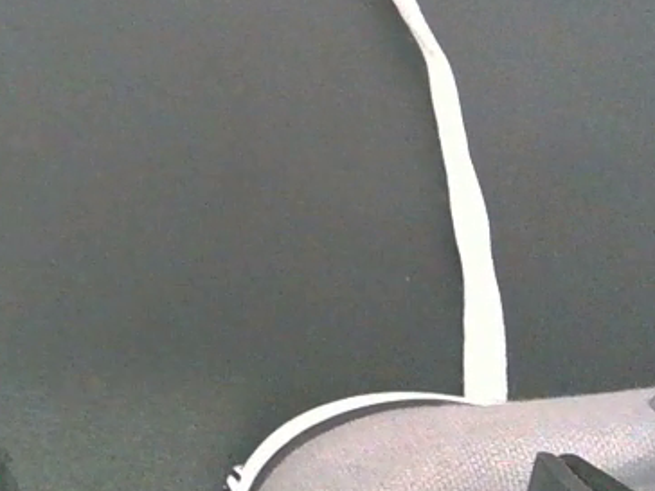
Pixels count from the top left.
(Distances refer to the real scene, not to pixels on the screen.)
how far is it point x=263, y=475 to point x=180, y=445
2.2 cm
how far is it point x=114, y=121 to point x=74, y=261
3.7 cm
how far is it point x=18, y=294 to point x=486, y=425
10.5 cm
how far away is point x=114, y=121 from the camera in this shot
17.1 cm
